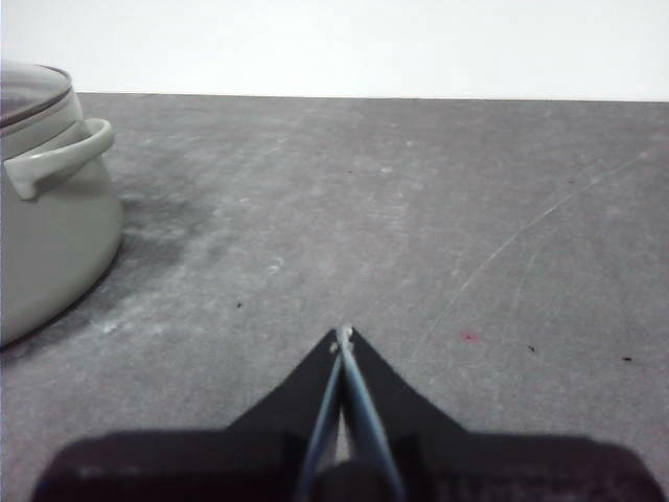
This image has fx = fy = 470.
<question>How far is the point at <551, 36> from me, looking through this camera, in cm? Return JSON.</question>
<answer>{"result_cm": 65.1}</answer>
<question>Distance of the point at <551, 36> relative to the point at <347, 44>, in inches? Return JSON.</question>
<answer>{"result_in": 11.4}</answer>
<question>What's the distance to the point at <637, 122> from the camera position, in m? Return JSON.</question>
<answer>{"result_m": 0.599}</answer>
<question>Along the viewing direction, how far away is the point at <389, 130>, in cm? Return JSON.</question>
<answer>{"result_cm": 62.5}</answer>
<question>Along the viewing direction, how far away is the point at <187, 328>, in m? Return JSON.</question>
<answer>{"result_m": 0.317}</answer>
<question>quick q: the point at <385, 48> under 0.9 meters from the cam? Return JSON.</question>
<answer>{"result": true}</answer>
